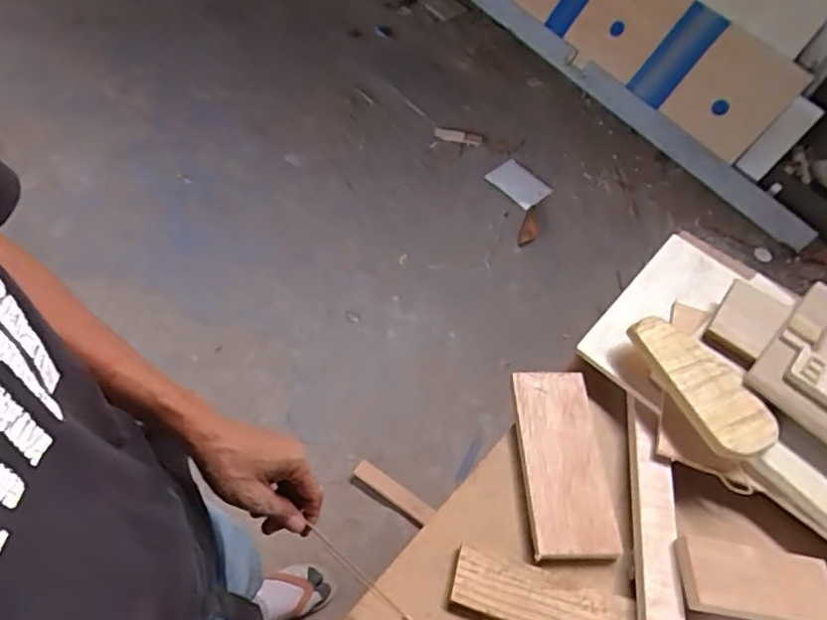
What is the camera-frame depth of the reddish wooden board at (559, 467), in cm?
61.3
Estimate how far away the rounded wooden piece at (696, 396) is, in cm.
62.4
